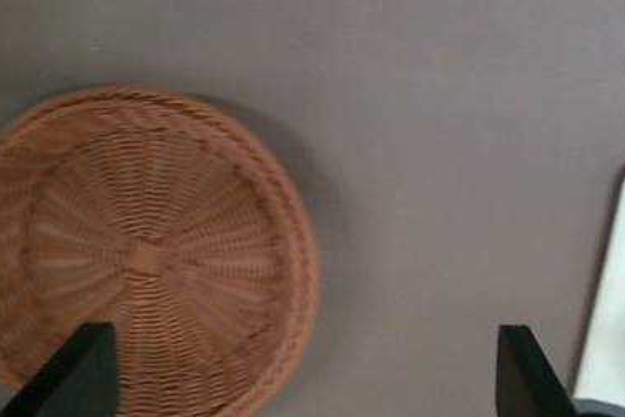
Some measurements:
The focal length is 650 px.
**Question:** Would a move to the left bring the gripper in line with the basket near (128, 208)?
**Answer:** Yes.

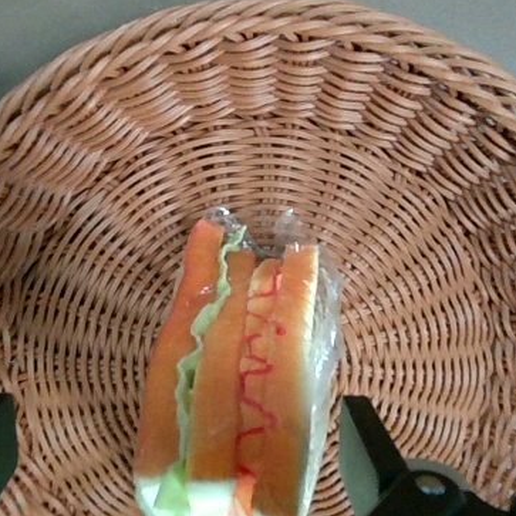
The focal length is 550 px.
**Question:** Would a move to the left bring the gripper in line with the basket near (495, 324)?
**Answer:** No.

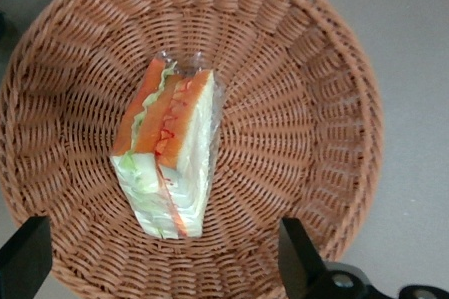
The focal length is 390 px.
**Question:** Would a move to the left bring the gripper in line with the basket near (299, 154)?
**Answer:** No.

